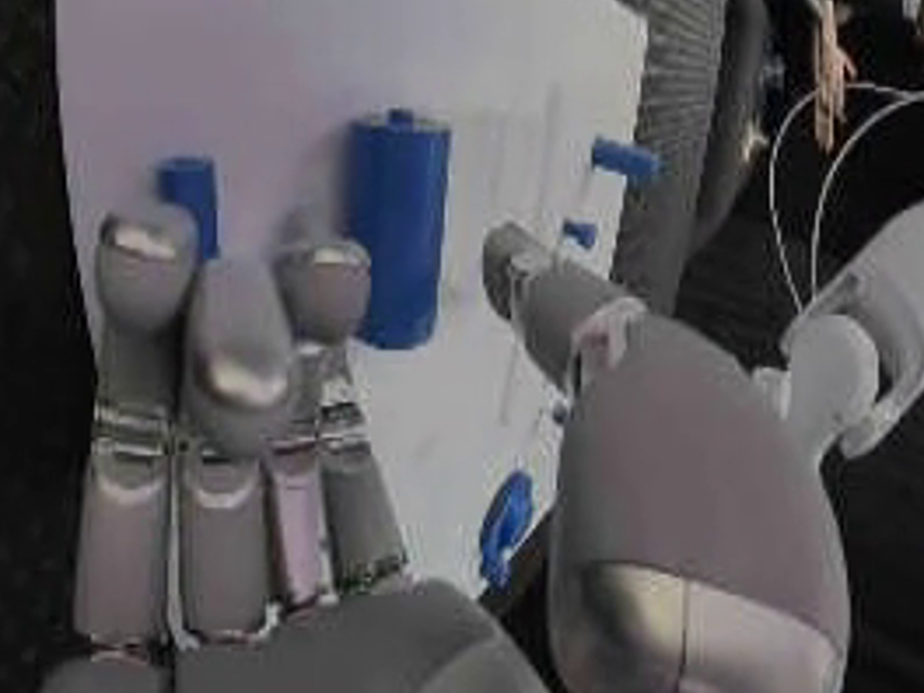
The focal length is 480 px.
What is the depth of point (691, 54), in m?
0.452
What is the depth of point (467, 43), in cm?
18.1
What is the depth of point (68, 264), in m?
0.102
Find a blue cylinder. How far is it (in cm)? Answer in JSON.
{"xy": [400, 159], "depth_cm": 13.8}
